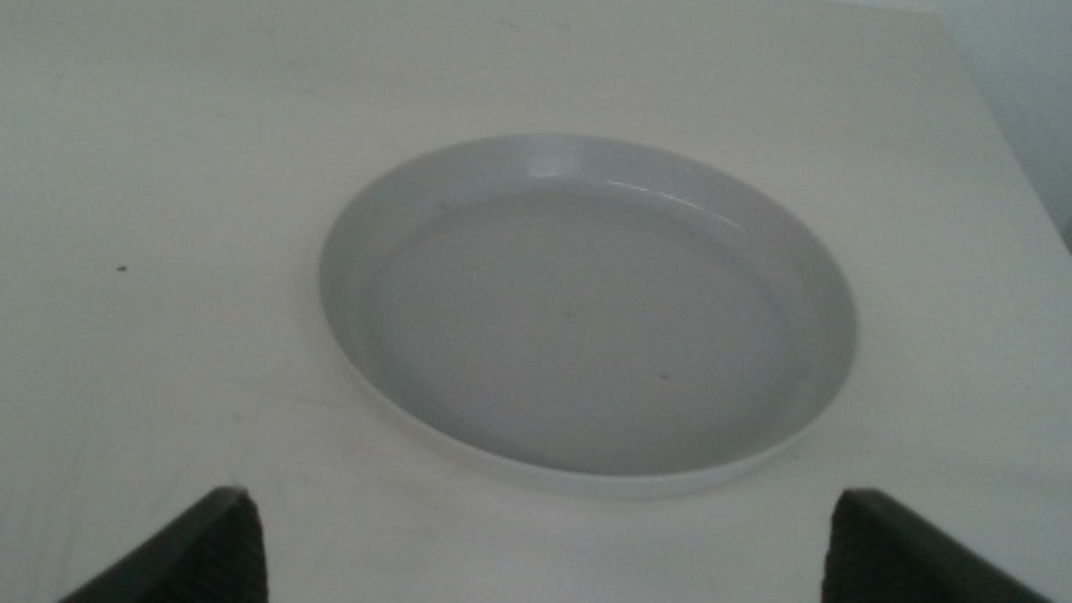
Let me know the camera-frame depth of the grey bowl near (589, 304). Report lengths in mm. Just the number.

331

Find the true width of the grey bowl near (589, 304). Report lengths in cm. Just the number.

17.8

